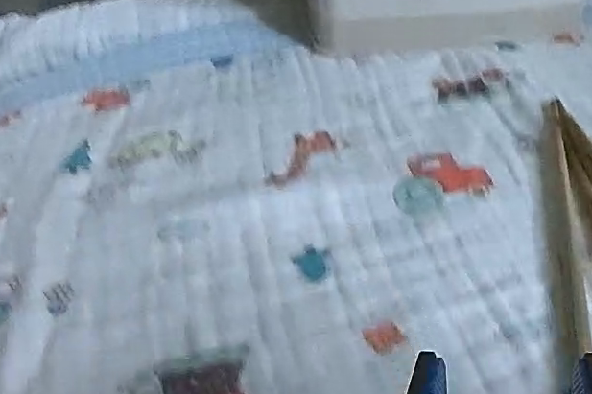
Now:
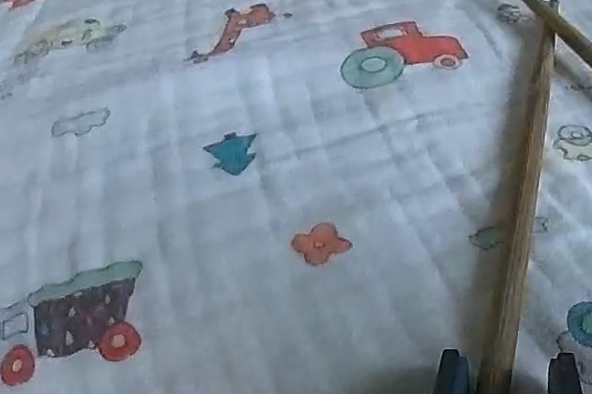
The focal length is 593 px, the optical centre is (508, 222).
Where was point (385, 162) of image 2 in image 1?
[431, 274]
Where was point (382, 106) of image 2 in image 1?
[427, 229]
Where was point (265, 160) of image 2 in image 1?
[339, 270]
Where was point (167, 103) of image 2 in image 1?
[255, 218]
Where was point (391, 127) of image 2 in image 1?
[435, 246]
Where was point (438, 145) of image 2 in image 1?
[470, 260]
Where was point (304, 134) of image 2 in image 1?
[368, 251]
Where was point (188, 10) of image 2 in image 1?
[261, 132]
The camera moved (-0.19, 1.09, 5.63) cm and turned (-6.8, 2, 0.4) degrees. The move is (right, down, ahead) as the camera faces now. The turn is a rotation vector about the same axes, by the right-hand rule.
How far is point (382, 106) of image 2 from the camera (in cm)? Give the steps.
Match in image 1: (427, 229)
Lens distortion: small
Corrected for the turn = (427, 229) rotated by (6.8, -2, -0.4) degrees = (405, 159)
Parallax in y = 159 − 106 = 53 px
Pixels from centre = 159 − 222 = -63 px
Depth = (focal length × move down − pixels from centre × move ahead) / parallax = (593 × 1.09 − (-63) × 5.63) / 53 = (646.37 − (-354.69)) / 53 = 1001.06 / 53 = 18.9 cm
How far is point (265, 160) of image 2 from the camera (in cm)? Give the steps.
Match in image 1: (339, 270)
Lens distortion: too large to triangulate
Depth by eye ≈ 15.8 cm
